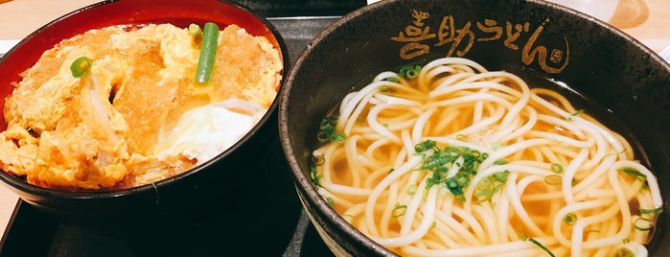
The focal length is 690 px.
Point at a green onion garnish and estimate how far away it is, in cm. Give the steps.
Pixel: (207, 53)
Endpoints: (201, 82), (212, 22)
Span in the image = sqrt((212 - 201)**2 + (82 - 22)**2) = 61 px
Physical span ~ 3.5 cm
Depth = focal length * physical span / span in the image = 690 * 3.5 / 61 = 39.6 cm
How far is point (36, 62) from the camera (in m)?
0.395
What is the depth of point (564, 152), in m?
0.348
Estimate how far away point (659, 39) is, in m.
0.455
